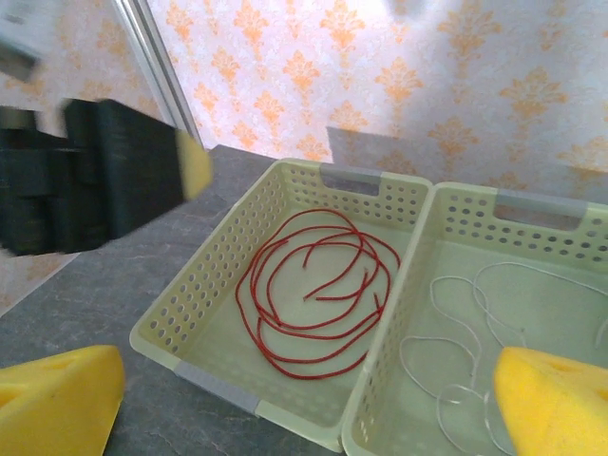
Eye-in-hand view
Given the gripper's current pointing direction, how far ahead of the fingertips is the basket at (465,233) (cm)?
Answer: 31.5 centimeters
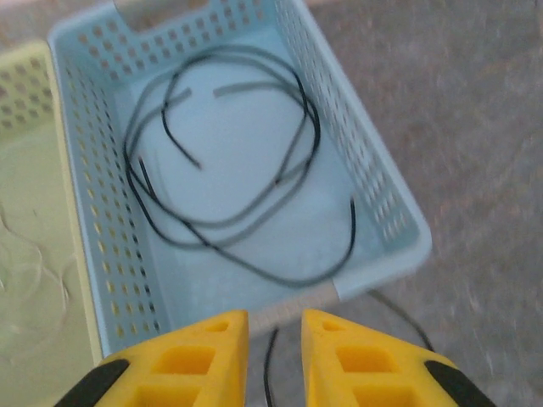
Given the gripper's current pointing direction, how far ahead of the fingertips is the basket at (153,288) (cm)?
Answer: 14.6 centimeters
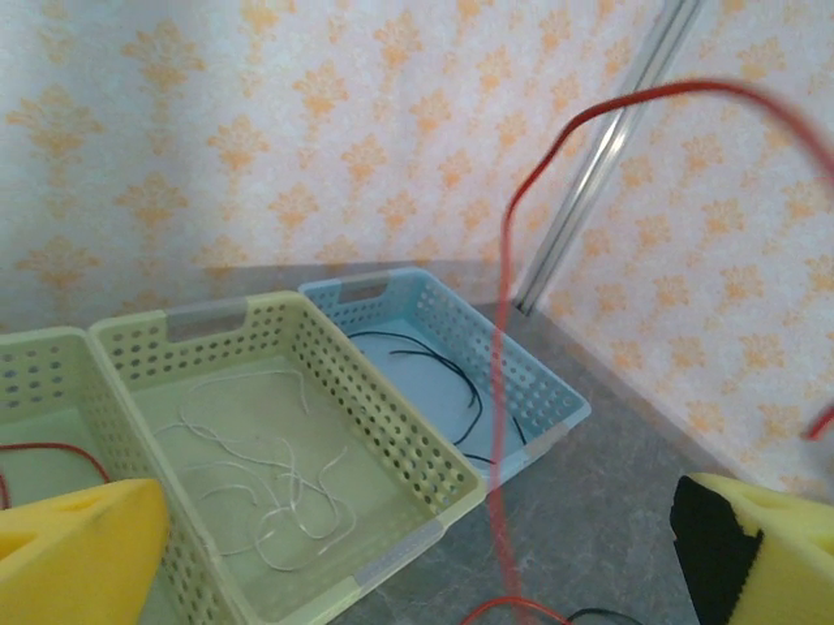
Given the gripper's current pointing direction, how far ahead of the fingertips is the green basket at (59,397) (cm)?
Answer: 27.8 centimeters
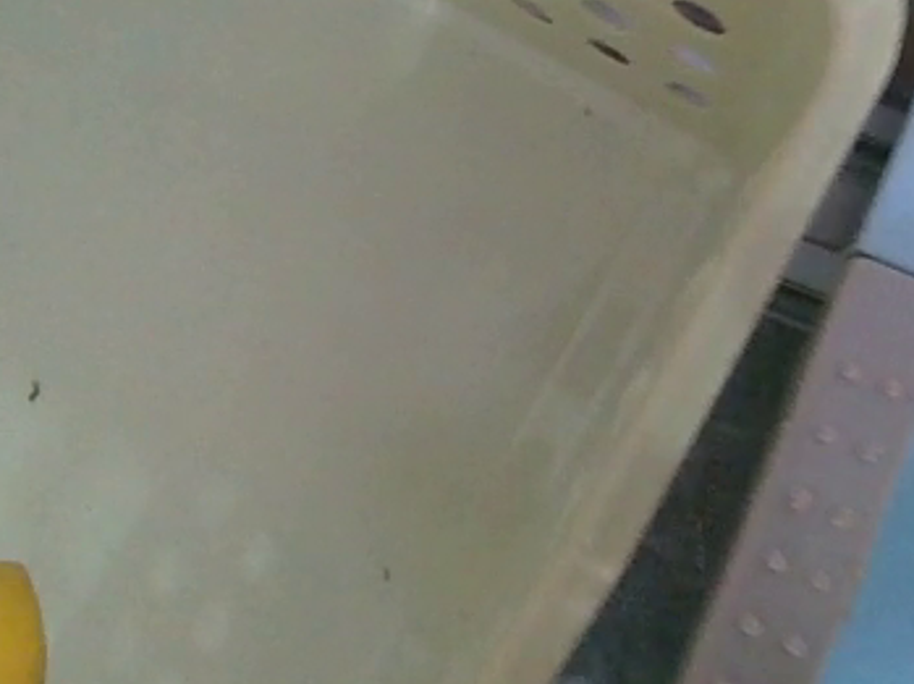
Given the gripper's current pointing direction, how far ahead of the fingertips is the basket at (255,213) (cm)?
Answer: 10.7 centimeters
